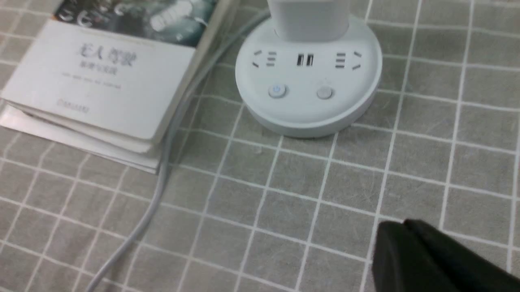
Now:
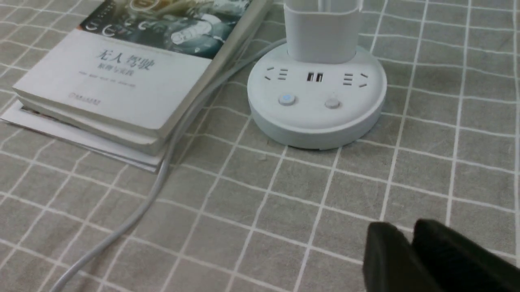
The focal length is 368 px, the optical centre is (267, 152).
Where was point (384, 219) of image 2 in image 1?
[380, 211]
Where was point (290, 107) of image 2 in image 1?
[281, 100]
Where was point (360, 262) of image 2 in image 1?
[357, 258]
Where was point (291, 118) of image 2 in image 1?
[283, 113]
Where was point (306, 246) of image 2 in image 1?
[306, 243]
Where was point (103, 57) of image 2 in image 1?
[83, 53]
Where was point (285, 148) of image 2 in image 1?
[281, 138]
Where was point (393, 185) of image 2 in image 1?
[389, 174]
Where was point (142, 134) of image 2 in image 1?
[136, 141]
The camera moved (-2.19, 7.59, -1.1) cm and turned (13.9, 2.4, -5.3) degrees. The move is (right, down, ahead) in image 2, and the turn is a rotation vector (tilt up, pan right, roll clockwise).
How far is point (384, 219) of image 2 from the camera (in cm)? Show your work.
Same point in image 1: (380, 211)
Lens distortion: small
With the camera's turn undone = (380, 211) rotated by (-13.9, -2.4, 5.3) degrees = (361, 317)
Disparity in y = 317 − 219 = 98 px
Pixels from centre = 317 − 152 = 165 px
Depth = (focal length × move down − pixels from centre × move ahead) / disparity = (368 × 7.59 − 165 × (-1.1)) / 98 = (2793.12 − (-181.5)) / 98 = 2974.62 / 98 = 30.4 cm
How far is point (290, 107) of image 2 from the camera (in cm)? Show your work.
Same point in image 1: (281, 100)
Lens distortion: small
With the camera's turn undone = (281, 100) rotated by (-13.9, -2.4, 5.3) degrees = (266, 190)
Disparity in y = 190 − 107 = 83 px
Pixels from centre = 190 − 152 = 38 px
Depth = (focal length × move down − pixels from centre × move ahead) / disparity = (368 × 7.59 − 38 × (-1.1)) / 83 = (2793.12 − (-41.8)) / 83 = 2834.92 / 83 = 34.2 cm
